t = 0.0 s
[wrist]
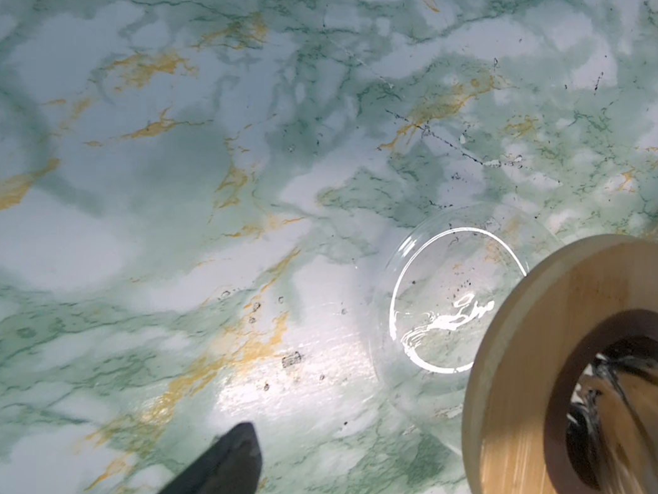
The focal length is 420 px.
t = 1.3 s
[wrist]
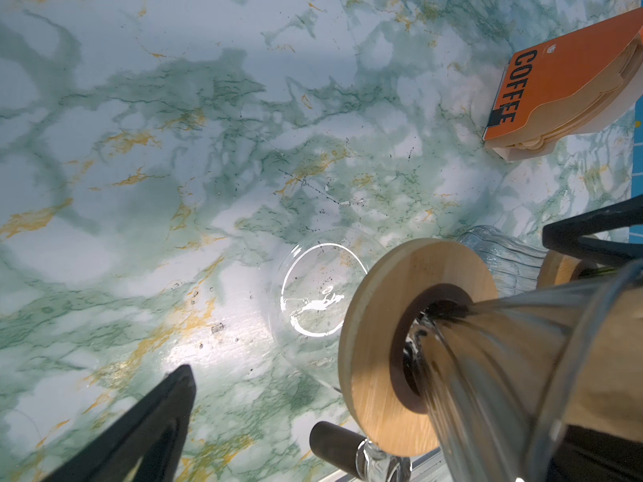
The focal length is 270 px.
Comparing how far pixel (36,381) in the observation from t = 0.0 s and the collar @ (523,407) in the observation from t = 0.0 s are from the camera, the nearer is the collar @ (523,407) in the observation from t = 0.0 s.
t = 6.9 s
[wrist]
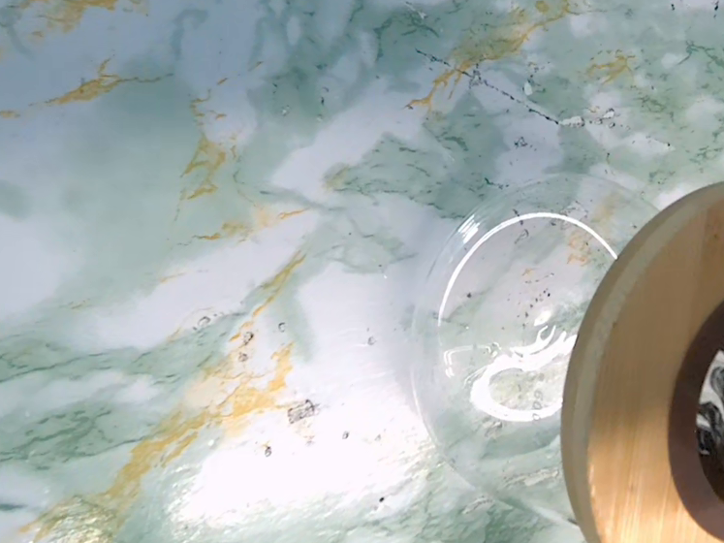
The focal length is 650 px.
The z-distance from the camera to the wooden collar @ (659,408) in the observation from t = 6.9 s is one hundred twenty-nine millimetres.
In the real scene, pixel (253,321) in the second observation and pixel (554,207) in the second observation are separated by four hundred forty-six millimetres, point to point.
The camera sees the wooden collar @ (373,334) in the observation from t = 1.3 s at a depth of one hundred twenty millimetres.
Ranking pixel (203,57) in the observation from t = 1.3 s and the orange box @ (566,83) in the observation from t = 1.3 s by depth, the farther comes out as the orange box @ (566,83) in the observation from t = 1.3 s.
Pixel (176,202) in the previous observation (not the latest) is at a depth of one hundred eighty-eight millimetres.
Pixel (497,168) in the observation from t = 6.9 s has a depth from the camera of two hundred forty-one millimetres.
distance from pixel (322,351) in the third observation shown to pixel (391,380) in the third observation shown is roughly twenty-seven millimetres
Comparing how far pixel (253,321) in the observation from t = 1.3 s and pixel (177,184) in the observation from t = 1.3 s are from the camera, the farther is pixel (253,321) in the observation from t = 1.3 s.
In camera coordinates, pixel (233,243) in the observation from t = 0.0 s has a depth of two hundred thirteen millimetres.
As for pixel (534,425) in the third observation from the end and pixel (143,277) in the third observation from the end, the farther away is pixel (143,277) in the third observation from the end.
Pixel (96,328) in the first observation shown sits two hundred thirteen millimetres from the camera.
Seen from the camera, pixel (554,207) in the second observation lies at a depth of three hundred ninety-three millimetres.
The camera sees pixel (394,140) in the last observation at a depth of two hundred thirty-three millimetres.
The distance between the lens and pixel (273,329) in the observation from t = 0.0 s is two hundred twenty-two millimetres.
